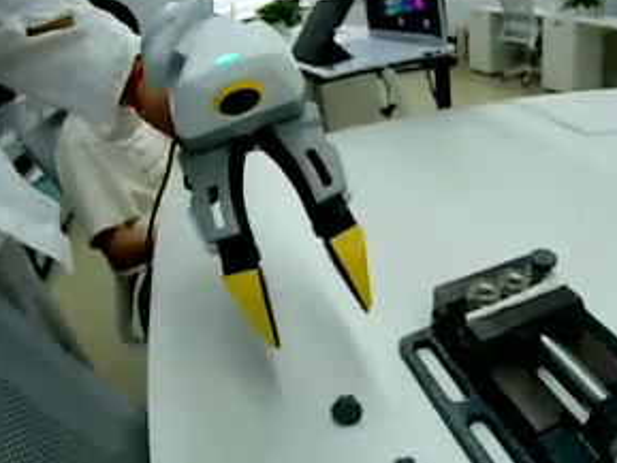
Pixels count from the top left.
[request] distance from camera to the spot at (43, 39)? Use a full sentence.
[reply] The image puts the spot at (43, 39) at a depth of 0.287 meters.
[request] Depth-wise, which is further back, the spot at (519, 80) or the stoppers seen at (349, 408)? Use a full sentence.
[reply] Of the spot at (519, 80) and the stoppers seen at (349, 408), the more remote from the camera is the spot at (519, 80).
[request] I'd like to know how much farther the spot at (92, 312) is than the spot at (374, 139) from where the camera is. Use a full sentence.
[reply] The depth gap between the spot at (374, 139) and the farther spot at (92, 312) is 1.075 meters.
[request] What's the z-distance of the spot at (590, 342) from the camera? Use a full sentence.
[reply] Relative to the camera, the spot at (590, 342) sits at a depth of 0.234 meters.
[request] How far is the spot at (577, 397) from me, looking through this camera? Use a full sentence.
[reply] The spot at (577, 397) sits 0.201 meters from the camera.
[request] Tell me the distance from the camera to the spot at (477, 446). Use a full sentence.
[reply] In this image, the depth of the spot at (477, 446) is roughly 0.213 meters.
[request] Any idea how far the stoppers seen at (349, 408) is from the spot at (519, 80)? Use a full sentence.
[reply] From the stoppers seen at (349, 408) to the spot at (519, 80) it is 4.322 meters.
